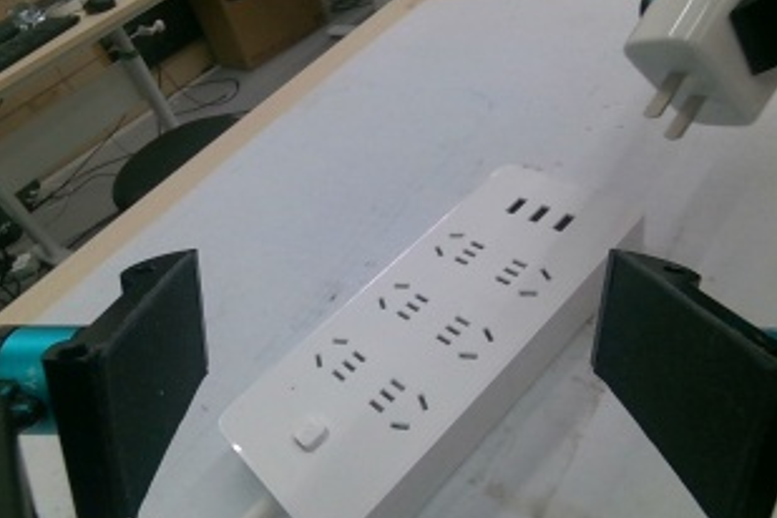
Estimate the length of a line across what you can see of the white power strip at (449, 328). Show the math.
Actual size: about 9.1 cm
Edge pixels: (387, 266), (517, 396)
Apparent size = sqrt((517 - 387)^2 + (396 - 266)^2) = 184 px
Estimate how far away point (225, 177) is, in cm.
47.0
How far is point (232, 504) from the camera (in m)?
0.25
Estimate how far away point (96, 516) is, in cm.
7.4
